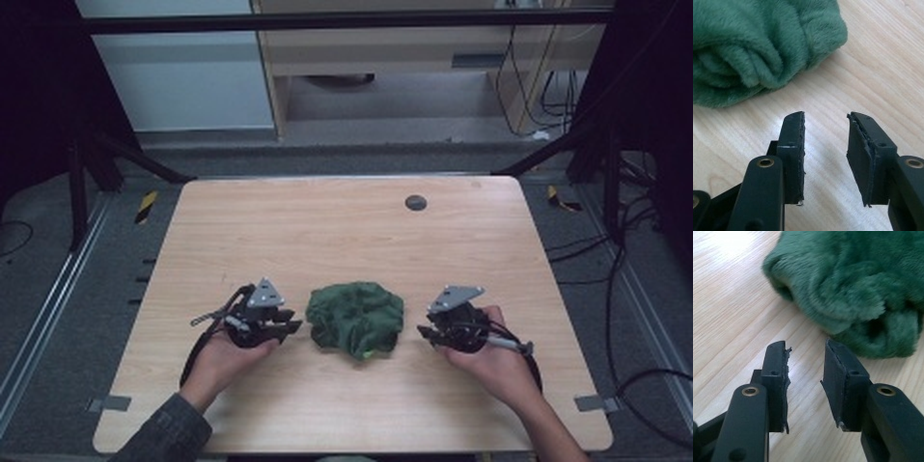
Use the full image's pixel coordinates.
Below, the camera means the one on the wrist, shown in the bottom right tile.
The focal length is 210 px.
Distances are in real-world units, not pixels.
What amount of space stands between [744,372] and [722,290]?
7.5 centimetres

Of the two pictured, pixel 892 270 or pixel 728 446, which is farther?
pixel 892 270

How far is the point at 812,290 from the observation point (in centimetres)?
10.6

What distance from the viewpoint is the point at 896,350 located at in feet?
0.42

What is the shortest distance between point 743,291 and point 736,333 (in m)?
0.04

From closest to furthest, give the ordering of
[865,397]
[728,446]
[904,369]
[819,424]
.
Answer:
[728,446]
[865,397]
[819,424]
[904,369]

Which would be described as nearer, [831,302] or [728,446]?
[728,446]

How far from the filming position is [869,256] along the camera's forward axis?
122mm

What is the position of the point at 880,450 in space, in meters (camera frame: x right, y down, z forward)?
(0.022, 0.033, 0.069)

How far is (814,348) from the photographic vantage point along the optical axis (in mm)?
148

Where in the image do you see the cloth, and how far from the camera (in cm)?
(877,284), 11.1 cm

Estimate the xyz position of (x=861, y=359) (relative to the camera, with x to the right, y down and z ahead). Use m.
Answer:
(0.036, 0.009, 0.147)

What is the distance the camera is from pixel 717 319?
15.2 cm

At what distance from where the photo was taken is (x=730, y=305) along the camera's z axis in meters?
0.16

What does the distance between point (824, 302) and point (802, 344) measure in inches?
1.90

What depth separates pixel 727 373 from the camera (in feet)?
0.44

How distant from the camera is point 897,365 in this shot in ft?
0.49

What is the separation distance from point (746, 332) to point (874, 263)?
0.09m
